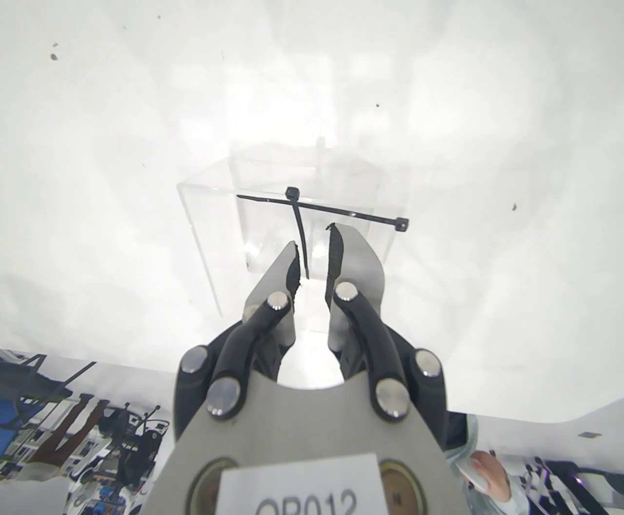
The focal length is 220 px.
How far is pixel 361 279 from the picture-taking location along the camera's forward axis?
0.092m

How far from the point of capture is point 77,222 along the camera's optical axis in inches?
6.49

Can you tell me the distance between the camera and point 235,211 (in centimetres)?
14.5

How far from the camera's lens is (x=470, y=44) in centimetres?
8.5

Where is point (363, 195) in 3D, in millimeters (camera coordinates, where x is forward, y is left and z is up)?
(128, -22, 27)

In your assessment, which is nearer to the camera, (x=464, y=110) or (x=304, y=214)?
(x=464, y=110)

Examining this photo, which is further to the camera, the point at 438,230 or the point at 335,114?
the point at 438,230

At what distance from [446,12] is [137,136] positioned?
0.157 m

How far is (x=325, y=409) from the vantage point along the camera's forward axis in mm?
57

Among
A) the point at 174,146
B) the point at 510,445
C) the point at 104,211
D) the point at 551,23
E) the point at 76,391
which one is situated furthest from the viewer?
the point at 76,391

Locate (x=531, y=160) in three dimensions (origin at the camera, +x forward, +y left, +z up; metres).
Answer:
(0.106, -0.100, 0.040)

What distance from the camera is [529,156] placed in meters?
0.105

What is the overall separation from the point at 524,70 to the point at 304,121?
94 millimetres

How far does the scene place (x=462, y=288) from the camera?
15.8 centimetres

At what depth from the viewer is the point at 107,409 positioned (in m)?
2.655

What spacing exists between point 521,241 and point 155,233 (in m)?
0.251

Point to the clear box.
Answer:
[207,235]

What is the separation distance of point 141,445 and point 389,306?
412.3 centimetres
